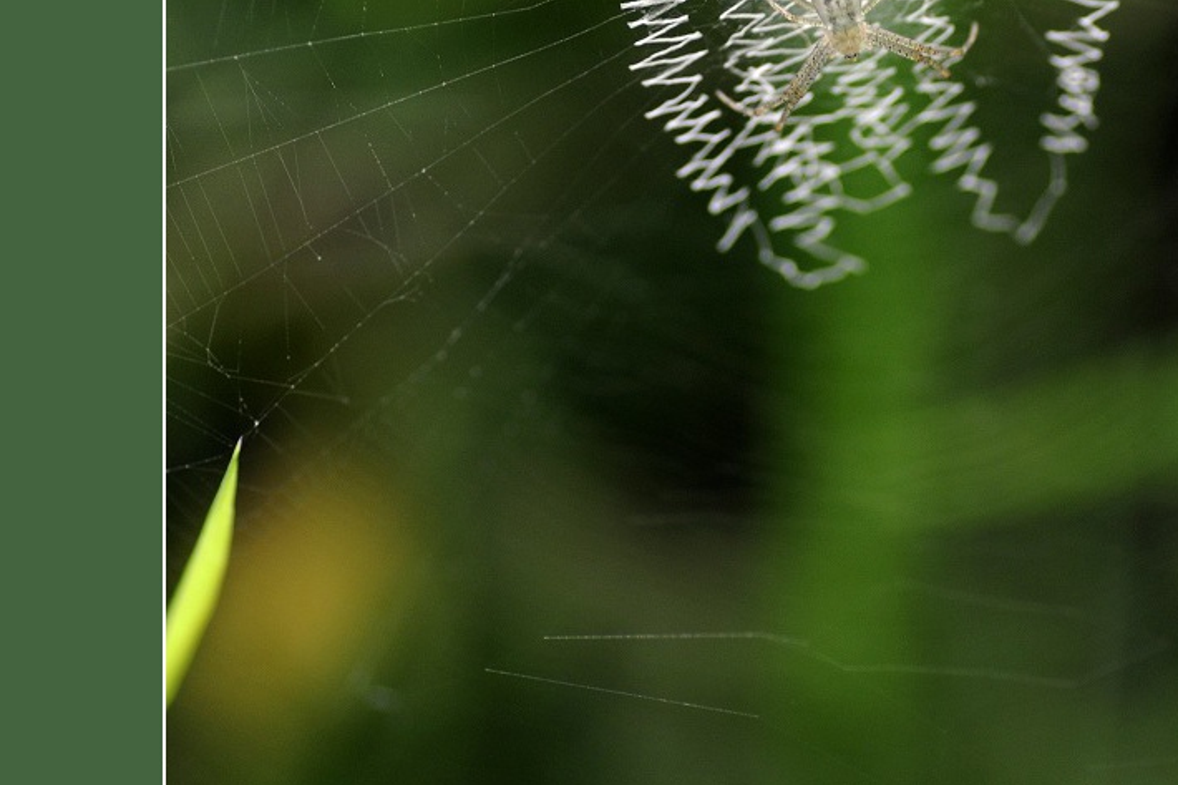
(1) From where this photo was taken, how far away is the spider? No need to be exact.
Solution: 94 mm
